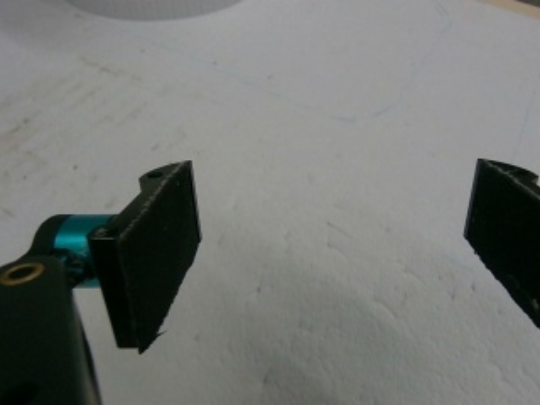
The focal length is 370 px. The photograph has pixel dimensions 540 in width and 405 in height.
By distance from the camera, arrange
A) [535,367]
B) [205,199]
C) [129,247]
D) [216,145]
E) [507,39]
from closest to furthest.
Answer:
[129,247]
[535,367]
[205,199]
[216,145]
[507,39]

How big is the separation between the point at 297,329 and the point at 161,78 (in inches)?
6.73

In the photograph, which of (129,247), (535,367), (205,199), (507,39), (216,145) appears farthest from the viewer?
(507,39)

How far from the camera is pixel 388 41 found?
0.251 metres

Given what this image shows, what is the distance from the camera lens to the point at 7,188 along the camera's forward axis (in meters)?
0.179

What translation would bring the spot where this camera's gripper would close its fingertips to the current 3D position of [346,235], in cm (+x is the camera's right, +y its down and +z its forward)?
(1.5, 0.8, 4.7)

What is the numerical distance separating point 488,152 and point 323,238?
0.107 m

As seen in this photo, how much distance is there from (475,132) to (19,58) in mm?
279

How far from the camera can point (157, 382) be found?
0.127 m

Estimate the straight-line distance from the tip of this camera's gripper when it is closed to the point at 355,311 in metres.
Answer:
0.047

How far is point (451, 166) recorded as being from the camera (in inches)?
7.12

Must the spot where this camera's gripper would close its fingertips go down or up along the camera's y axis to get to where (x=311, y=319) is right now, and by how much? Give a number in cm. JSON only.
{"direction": "down", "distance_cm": 3.8}

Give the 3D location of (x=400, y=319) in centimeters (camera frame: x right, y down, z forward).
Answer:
(5.0, 4.5, 13.6)

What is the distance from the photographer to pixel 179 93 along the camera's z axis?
21.9cm

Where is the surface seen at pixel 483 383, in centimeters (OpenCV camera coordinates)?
(7.4, 6.3, 12.1)

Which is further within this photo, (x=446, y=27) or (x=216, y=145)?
(x=446, y=27)

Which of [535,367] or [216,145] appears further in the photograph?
[216,145]

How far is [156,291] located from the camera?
85 millimetres

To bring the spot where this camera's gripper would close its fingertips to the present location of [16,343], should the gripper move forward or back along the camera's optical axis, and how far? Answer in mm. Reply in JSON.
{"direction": "back", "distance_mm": 57}

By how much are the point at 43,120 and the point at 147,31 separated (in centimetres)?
9.9

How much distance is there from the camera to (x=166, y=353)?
0.132 m

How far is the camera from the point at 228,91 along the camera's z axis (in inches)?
8.62

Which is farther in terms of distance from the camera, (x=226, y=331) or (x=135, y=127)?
(x=135, y=127)

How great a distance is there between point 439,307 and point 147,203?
0.377 feet

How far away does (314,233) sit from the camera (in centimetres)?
16.0

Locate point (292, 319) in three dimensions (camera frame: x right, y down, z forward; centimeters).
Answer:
(0.9, 4.4, 13.8)
